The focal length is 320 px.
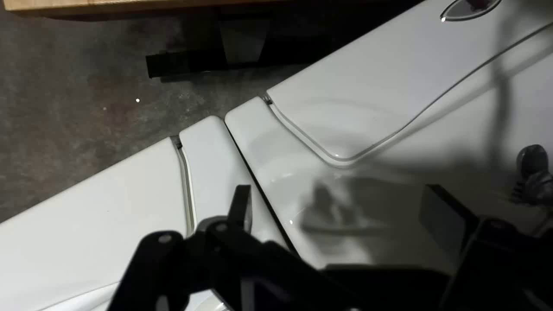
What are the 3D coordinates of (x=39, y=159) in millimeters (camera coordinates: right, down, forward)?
(-822, 8, 1091)

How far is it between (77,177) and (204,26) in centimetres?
68.9

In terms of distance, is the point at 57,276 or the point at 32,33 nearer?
the point at 57,276

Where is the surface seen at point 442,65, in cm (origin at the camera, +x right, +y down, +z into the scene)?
(19.3, -10.8, 37.4)

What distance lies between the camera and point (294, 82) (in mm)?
387

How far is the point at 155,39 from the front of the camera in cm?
112.1

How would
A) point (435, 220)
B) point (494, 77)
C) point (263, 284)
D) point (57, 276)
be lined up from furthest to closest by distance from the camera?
point (494, 77)
point (57, 276)
point (435, 220)
point (263, 284)

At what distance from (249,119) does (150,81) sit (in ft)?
2.865

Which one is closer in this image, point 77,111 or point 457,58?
point 457,58

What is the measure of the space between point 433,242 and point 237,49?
0.782m

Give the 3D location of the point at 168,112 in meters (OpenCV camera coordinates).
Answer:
(-0.384, -0.156, 1.110)

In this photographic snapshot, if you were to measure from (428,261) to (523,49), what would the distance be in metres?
0.273

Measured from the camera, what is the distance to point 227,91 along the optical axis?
1.122m

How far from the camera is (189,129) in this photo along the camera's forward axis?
37.8cm

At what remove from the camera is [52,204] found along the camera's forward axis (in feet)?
1.162

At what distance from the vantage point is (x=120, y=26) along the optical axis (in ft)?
3.682

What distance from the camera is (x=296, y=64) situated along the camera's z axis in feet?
3.676

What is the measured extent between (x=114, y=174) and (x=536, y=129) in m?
0.485

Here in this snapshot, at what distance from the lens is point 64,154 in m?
1.094

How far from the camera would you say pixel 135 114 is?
1105mm

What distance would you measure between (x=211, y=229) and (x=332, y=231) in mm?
249

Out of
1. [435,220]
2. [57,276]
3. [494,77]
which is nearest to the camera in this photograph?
[435,220]

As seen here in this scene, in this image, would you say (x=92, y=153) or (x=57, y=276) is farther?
(x=92, y=153)
